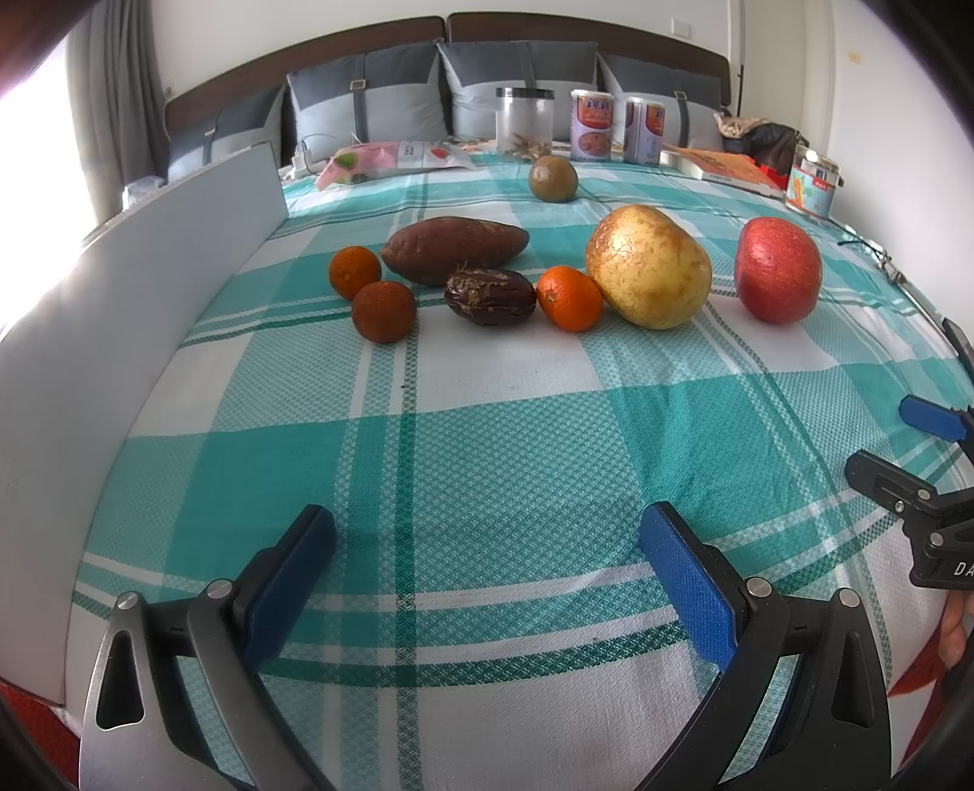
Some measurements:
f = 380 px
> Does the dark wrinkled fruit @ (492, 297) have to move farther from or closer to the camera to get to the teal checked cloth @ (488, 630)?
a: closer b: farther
a
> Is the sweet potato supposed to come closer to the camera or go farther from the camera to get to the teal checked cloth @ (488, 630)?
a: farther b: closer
b
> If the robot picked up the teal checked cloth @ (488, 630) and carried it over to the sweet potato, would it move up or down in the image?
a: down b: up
b
